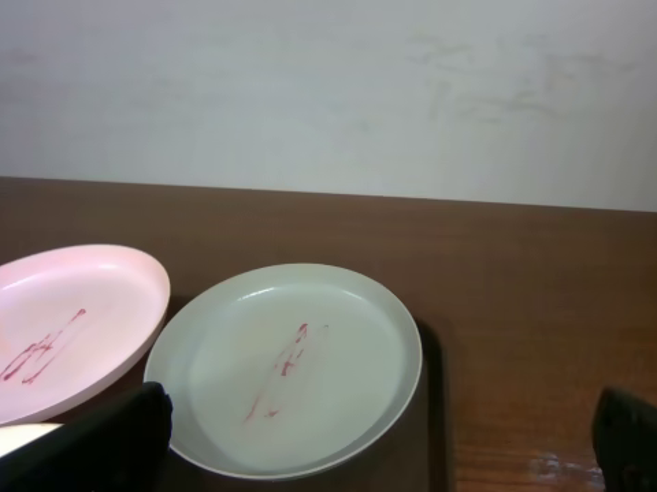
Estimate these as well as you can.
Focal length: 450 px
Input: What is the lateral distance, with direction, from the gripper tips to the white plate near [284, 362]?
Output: Roughly 7.1 cm to the left for the white plate near [284, 362].
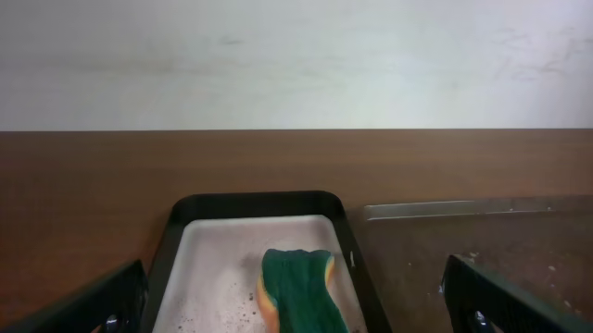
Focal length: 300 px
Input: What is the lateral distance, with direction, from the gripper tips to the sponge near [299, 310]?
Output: Roughly 0.2 cm to the right for the sponge near [299, 310].
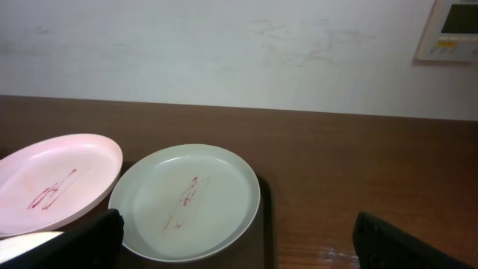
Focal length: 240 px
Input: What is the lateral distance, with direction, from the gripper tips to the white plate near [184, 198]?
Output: Roughly 7.1 cm to the left for the white plate near [184, 198].
